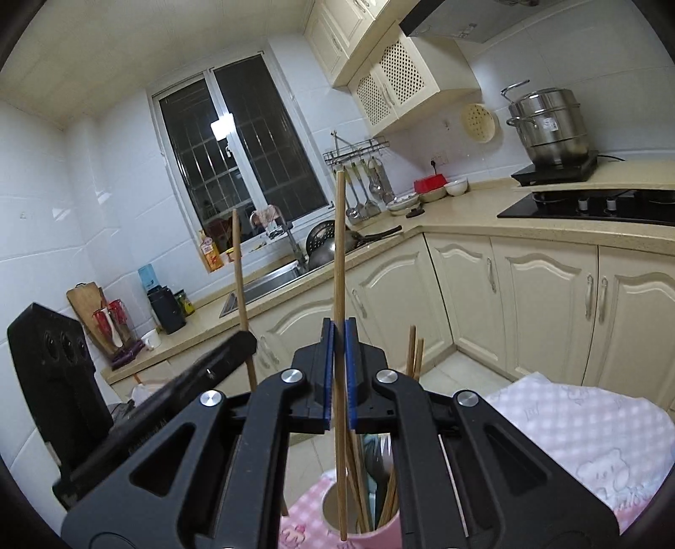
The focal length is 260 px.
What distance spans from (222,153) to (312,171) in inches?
24.09

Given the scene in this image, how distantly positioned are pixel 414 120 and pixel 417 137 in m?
0.234

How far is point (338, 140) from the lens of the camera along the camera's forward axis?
1.557 metres

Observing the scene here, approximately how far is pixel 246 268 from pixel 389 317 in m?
0.895

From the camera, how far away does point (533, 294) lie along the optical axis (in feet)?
2.188

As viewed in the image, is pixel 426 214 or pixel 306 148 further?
pixel 306 148

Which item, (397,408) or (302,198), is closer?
(397,408)

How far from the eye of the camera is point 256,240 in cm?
156.8

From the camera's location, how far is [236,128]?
1.452 metres

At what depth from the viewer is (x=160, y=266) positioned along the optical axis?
1.300 m

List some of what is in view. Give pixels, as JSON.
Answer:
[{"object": "holder", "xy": [380, 533]}]

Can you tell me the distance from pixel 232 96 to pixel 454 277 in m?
1.739

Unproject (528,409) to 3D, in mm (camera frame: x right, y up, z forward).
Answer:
(257, -204, 241)

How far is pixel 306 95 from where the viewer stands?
1.473 metres

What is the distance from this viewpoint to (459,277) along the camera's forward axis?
40.87 inches

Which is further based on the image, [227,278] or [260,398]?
[227,278]

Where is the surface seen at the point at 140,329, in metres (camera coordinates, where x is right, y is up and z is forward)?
(-1.146, -0.399, 1.132)

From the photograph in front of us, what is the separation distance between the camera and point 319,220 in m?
1.650
